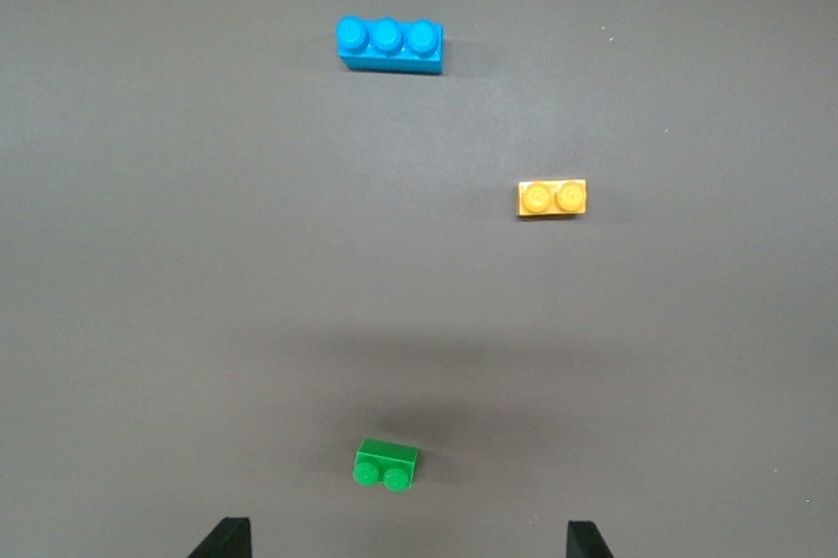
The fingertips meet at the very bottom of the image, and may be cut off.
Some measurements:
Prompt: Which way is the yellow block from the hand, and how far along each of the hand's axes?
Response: 10.5 centimetres right, 15.5 centimetres up, 34.1 centimetres forward

